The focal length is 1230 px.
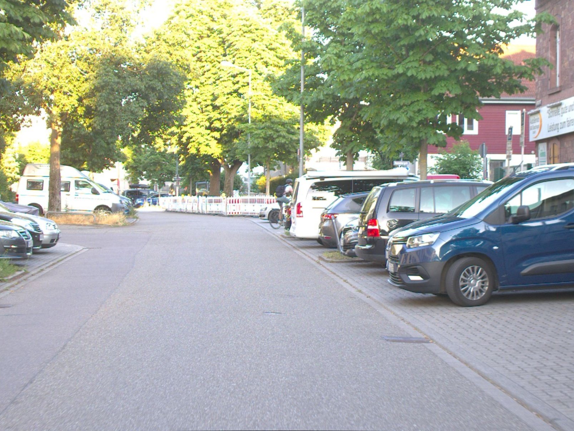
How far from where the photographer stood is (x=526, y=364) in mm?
11208

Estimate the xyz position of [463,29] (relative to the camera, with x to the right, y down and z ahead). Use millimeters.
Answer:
(3560, -3724, 24799)

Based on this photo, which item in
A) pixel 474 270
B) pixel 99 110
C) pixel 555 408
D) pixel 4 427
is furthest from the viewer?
pixel 99 110

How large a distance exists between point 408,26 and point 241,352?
571 inches

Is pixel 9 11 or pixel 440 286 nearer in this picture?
pixel 440 286

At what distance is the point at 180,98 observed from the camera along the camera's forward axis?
51089 millimetres

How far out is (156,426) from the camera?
8086 mm

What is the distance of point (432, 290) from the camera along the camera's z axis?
51.9ft

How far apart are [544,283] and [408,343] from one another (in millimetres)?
3577

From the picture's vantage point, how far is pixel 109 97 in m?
47.2

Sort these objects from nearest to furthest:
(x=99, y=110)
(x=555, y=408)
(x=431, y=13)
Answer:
1. (x=555, y=408)
2. (x=431, y=13)
3. (x=99, y=110)

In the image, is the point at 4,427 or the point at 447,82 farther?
the point at 447,82

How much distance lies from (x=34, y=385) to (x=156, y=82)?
130 ft

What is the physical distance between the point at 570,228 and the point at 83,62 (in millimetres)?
37366

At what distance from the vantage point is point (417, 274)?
1606cm

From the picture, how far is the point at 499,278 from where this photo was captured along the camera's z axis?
52.1 feet

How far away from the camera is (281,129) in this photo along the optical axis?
69485 millimetres

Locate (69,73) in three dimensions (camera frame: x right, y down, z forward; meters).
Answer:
(-8.36, -5.42, 47.03)

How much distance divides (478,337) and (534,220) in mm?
2850

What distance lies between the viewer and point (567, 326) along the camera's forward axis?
13.8 metres

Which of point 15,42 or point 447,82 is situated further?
point 447,82

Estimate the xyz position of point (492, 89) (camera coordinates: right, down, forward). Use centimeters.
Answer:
(433, -263, 2599)

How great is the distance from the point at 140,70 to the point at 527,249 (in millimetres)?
36319
